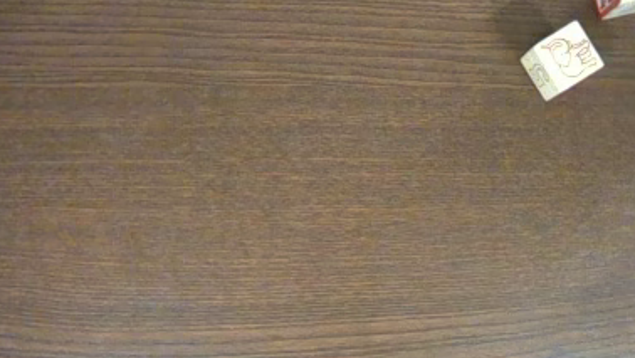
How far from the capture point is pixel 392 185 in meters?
0.326

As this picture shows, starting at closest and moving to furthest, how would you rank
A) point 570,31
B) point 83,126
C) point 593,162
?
point 570,31
point 593,162
point 83,126

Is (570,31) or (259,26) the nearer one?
(570,31)

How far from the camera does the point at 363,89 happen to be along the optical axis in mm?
332

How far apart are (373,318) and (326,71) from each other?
0.493 ft

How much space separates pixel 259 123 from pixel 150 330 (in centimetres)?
13.6

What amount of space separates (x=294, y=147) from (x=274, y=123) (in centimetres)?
1.8

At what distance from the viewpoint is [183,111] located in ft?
1.114

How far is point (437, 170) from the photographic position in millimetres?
324

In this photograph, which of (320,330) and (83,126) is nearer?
(320,330)

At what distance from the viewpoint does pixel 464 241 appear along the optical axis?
31.9 centimetres

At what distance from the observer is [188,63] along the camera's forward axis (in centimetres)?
34.2

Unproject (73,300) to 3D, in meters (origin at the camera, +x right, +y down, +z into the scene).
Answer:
(-0.139, 0.071, 0.335)

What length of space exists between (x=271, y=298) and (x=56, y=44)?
7.69 inches

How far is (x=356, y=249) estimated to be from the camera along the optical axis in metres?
0.324

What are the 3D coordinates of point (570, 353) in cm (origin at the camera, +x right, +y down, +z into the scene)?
(15.3, 10.6, 30.8)

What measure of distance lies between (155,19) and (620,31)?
0.285m

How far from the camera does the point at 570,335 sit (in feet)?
1.013

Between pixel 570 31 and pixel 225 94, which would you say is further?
pixel 225 94

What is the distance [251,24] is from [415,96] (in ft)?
0.353

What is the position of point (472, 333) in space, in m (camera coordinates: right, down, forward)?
(0.093, 0.093, 0.314)

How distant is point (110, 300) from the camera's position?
0.333 meters

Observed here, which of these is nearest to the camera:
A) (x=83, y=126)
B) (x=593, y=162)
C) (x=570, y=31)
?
(x=570, y=31)
